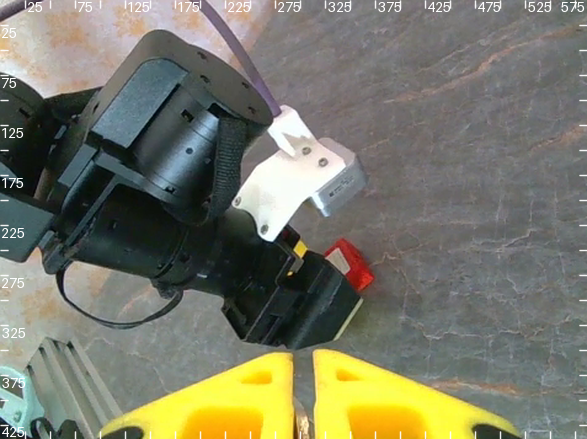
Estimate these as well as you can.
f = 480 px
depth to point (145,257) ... 255 mm
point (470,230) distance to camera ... 323 mm
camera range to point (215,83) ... 219 mm
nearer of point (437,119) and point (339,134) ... point (437,119)
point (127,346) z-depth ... 558 mm
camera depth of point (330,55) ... 570 mm
